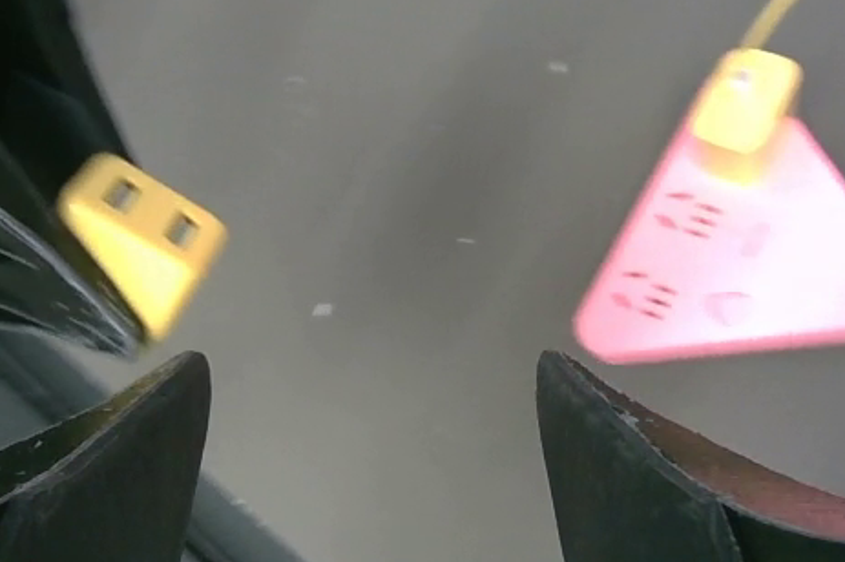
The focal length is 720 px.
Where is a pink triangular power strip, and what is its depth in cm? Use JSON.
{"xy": [721, 267], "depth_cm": 31.2}
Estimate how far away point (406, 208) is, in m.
0.40
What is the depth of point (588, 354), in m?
0.36
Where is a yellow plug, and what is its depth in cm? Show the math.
Pixel: (154, 239)
Opposite edges: (58, 197), (196, 286)
Size in pixels = sqrt((196 - 58)^2 + (286 - 197)^2) = 164 px
True size ≈ 4.2 cm
Depth = focal length * true size / size in pixels = 720 * 4.2 / 164 = 18.4 cm
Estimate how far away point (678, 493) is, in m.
0.08
